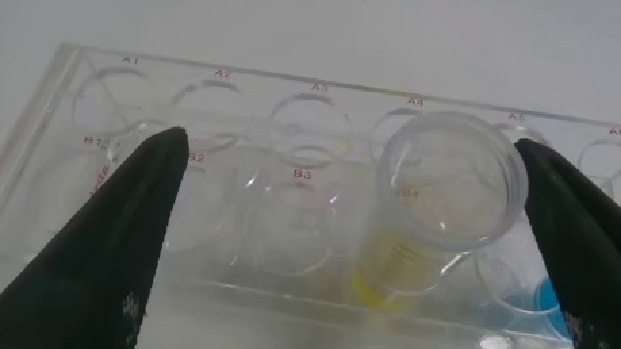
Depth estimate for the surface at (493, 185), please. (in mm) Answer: about 98 mm
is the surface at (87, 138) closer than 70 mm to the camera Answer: no
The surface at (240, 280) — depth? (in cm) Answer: about 19.9 cm
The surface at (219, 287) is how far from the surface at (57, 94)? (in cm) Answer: about 14.7 cm
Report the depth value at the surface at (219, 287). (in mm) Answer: about 198 mm
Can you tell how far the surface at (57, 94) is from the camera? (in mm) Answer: about 244 mm
